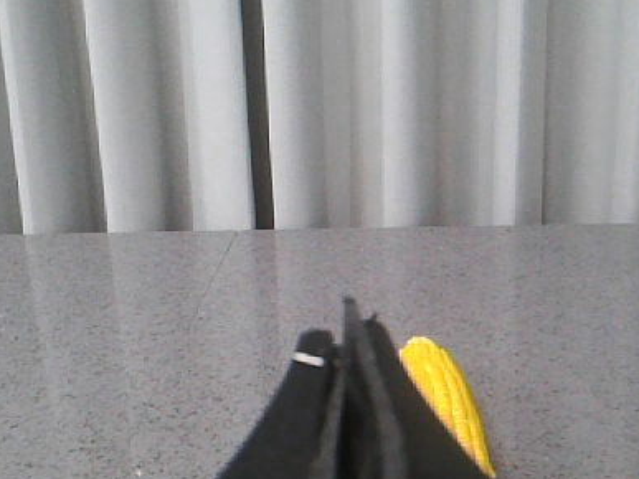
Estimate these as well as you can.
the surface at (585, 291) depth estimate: 64.5 cm
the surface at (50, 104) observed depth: 81.9 cm
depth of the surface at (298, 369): 10.0 cm
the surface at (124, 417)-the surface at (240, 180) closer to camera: The surface at (124, 417)
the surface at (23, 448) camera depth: 47.8 cm
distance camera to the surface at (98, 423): 49.9 cm
